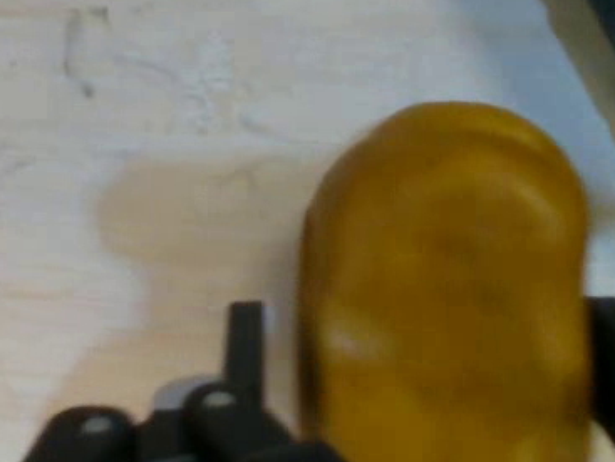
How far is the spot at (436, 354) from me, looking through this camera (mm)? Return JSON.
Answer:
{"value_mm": 173}
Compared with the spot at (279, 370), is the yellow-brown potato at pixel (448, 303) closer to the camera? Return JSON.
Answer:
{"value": true}
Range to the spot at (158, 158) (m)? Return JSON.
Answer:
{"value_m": 0.230}
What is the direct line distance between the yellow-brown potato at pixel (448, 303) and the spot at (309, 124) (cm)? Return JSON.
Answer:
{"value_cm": 6.9}
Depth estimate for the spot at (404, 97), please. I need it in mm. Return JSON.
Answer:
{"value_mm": 226}
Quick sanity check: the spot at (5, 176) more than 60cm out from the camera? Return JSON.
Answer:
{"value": false}
